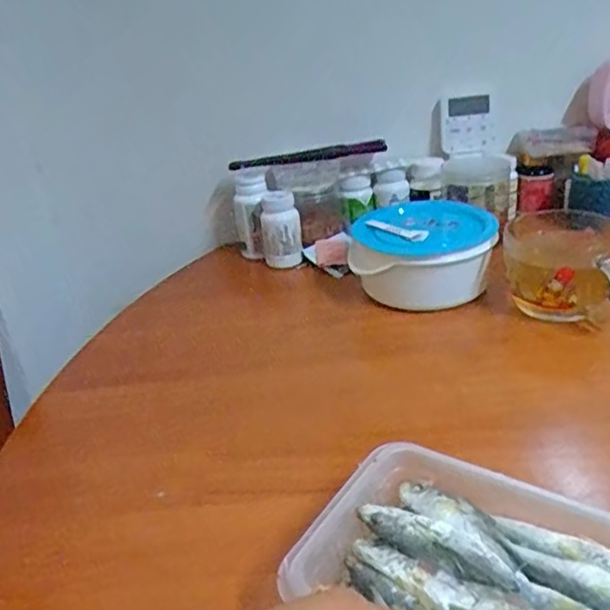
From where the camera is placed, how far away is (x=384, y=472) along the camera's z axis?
0.356m

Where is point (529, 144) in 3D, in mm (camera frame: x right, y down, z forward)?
(311, -222, 822)

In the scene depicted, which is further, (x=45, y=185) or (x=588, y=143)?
(x=588, y=143)

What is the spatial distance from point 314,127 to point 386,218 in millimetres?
234

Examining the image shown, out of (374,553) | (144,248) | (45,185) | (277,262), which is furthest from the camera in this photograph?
(144,248)

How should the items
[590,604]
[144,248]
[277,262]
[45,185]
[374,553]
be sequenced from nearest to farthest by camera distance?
1. [590,604]
2. [374,553]
3. [45,185]
4. [277,262]
5. [144,248]

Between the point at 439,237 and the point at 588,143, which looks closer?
the point at 439,237

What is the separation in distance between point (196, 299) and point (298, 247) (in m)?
0.149

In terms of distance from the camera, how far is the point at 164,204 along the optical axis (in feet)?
2.629

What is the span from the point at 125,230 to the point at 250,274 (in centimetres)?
18.1

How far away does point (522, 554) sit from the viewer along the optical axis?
0.996 ft

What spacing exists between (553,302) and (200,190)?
1.598 ft

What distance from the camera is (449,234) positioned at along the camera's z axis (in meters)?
0.642

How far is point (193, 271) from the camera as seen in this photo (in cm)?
80.0

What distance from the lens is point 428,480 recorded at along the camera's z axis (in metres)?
0.358

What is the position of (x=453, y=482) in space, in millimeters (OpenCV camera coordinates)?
(88, 105, 352)

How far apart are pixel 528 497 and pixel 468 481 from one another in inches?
1.36

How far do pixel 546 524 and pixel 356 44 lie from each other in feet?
2.099

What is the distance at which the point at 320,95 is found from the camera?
80.0 cm

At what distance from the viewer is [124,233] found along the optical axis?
2.670ft

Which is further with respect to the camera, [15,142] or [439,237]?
[439,237]

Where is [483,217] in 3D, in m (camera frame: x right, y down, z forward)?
(0.204, -0.100, 0.679)

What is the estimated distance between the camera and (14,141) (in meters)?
0.472
